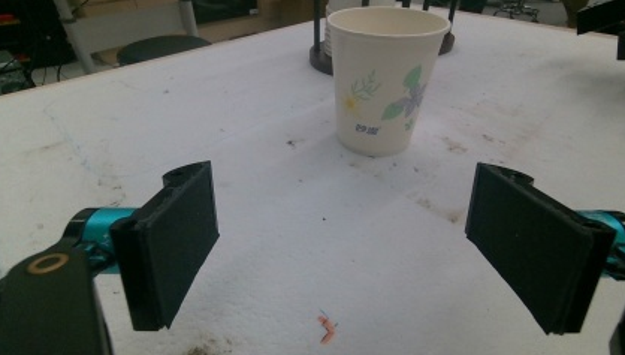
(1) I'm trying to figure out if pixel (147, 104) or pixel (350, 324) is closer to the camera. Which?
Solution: pixel (350, 324)
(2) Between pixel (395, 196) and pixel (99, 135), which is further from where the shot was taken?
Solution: pixel (99, 135)
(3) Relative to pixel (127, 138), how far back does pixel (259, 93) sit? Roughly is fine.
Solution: around 6 centimeters
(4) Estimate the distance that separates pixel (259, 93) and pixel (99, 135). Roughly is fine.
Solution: around 14 centimeters
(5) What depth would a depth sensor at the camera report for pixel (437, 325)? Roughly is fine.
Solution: around 13 centimeters
